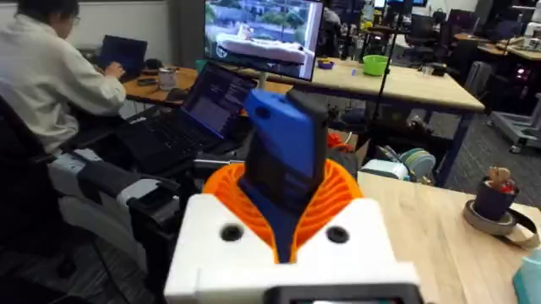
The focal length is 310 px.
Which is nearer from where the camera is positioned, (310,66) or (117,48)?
(310,66)

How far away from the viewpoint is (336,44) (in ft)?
16.434

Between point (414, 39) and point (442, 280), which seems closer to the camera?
point (442, 280)

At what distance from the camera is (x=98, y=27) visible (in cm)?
286.9

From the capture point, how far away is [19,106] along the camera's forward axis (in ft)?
4.654

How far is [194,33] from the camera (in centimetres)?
360.4

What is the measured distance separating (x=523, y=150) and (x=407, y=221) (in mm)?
3984

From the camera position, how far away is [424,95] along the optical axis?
2.407 m

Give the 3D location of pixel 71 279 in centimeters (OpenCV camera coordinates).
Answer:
(-108.5, 70.6, 165.3)

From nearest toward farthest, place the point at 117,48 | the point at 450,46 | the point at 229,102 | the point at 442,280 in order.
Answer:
the point at 442,280, the point at 229,102, the point at 117,48, the point at 450,46

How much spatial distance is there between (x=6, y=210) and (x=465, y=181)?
342.5cm

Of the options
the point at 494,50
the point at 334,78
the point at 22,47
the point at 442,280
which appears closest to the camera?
the point at 442,280

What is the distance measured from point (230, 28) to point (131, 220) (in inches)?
62.74

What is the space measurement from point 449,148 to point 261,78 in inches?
62.49

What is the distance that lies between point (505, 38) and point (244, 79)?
5.643 m

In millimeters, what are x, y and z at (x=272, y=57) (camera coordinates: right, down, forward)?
(-7, -505, 1736)

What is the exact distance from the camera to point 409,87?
8.458ft

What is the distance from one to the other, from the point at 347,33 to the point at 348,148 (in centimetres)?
449.7

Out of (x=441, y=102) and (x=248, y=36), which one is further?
(x=441, y=102)

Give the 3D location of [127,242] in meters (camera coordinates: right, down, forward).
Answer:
(-0.208, 0.135, 0.438)

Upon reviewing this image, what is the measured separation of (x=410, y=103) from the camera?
238.1 centimetres

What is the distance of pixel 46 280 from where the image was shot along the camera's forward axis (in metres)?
1.625

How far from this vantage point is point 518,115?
14.559 ft
